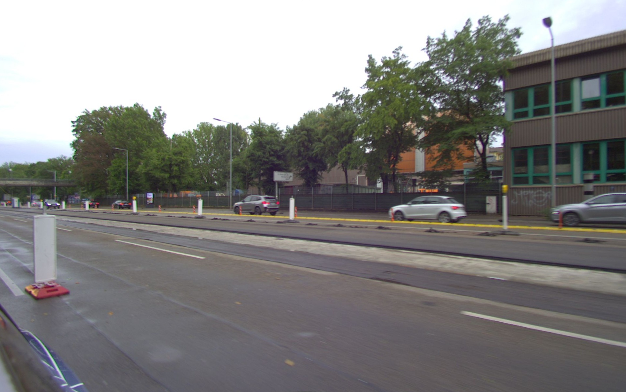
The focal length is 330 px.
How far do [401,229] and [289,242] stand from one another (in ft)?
13.7

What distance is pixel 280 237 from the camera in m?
11.0

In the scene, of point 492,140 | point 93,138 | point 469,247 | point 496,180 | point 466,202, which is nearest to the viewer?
point 469,247

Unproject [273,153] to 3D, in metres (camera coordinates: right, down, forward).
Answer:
(-3.91, -4.58, 36.64)

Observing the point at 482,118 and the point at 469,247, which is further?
the point at 482,118

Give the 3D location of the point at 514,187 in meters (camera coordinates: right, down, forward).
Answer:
(13.93, -0.49, 21.94)

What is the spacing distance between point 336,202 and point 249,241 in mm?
22411

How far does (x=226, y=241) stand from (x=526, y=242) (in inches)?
329

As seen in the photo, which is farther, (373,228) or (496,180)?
(496,180)

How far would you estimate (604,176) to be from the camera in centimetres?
1907

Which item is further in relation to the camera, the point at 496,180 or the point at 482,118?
the point at 496,180

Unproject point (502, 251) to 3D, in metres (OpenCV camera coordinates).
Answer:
(4.38, 1.22, 7.31)

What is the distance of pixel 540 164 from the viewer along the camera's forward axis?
69.6 feet

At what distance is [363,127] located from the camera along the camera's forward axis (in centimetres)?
2391

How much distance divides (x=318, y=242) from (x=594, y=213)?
13.5 meters

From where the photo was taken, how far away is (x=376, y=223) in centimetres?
1393

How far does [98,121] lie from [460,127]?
251 ft

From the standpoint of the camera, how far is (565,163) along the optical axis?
20346mm

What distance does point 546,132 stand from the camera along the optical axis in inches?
819

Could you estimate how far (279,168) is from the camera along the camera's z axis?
37225 mm

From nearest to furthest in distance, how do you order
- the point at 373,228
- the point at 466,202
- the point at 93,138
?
1. the point at 373,228
2. the point at 466,202
3. the point at 93,138

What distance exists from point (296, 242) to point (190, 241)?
3559mm

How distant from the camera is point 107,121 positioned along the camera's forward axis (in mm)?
76310
